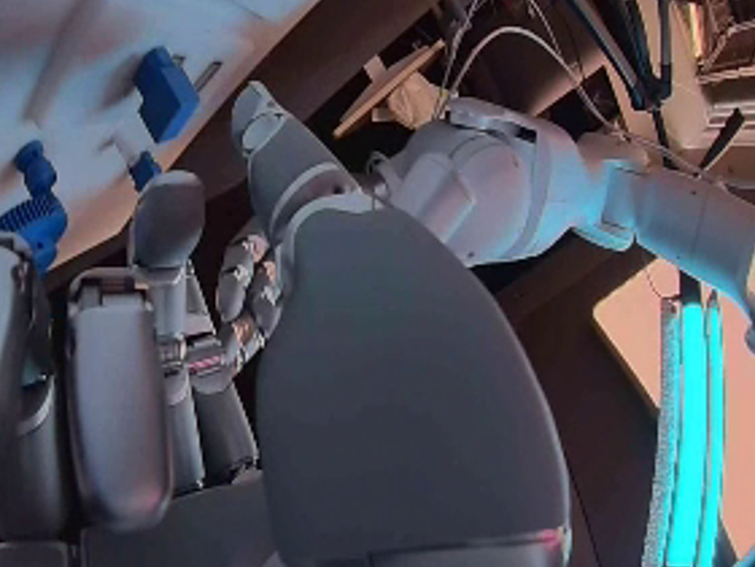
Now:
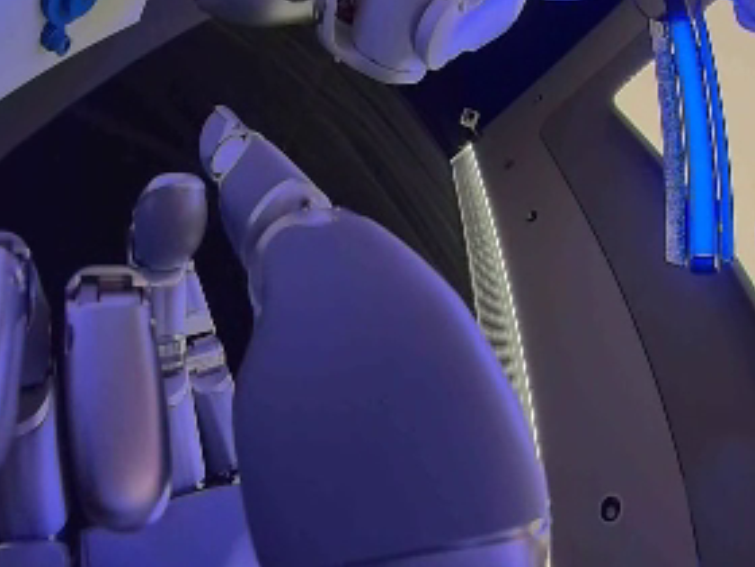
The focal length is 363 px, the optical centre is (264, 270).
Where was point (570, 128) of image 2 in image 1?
[548, 333]
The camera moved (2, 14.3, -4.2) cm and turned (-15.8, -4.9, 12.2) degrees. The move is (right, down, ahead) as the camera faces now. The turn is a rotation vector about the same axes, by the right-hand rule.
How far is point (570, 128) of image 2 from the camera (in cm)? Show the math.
In image 1: (548, 333)
Lens distortion: too large to triangulate
Depth ≈ 182.0 cm
